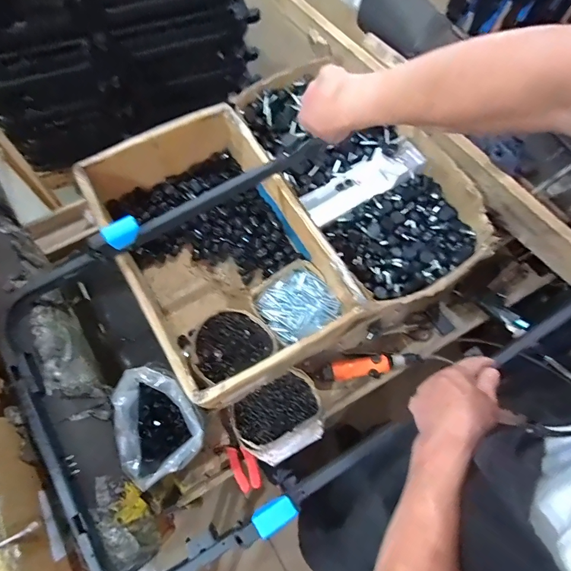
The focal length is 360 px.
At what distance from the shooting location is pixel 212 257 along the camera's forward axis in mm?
803

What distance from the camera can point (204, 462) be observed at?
0.710 m

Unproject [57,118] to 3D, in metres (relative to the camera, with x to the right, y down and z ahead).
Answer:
(-0.880, -0.635, 1.344)

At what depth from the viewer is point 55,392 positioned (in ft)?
1.678

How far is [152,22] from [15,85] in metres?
0.546

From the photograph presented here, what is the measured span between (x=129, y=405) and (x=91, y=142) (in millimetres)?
1280

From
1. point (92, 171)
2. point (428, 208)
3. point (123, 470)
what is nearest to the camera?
point (123, 470)

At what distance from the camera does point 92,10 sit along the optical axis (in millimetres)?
1079

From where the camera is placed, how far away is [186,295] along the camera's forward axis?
0.784 meters

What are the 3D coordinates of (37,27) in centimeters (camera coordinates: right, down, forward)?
(-74.8, -76.5, 106.3)

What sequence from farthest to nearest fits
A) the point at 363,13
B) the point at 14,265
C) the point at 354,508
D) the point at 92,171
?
the point at 363,13, the point at 92,171, the point at 354,508, the point at 14,265

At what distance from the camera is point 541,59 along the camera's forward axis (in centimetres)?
34.0

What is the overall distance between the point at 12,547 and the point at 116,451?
0.168 metres

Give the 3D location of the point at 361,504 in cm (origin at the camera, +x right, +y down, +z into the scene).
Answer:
(13.7, 40.8, 64.8)

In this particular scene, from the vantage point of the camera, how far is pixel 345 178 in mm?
849

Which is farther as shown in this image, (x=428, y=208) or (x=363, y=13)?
(x=363, y=13)

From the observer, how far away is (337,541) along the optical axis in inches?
25.34

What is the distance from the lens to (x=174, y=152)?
2.596ft

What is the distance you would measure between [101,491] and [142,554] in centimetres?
10.9

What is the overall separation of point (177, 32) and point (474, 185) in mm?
1095

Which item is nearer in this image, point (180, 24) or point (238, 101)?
point (238, 101)

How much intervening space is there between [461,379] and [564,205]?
52.9 centimetres
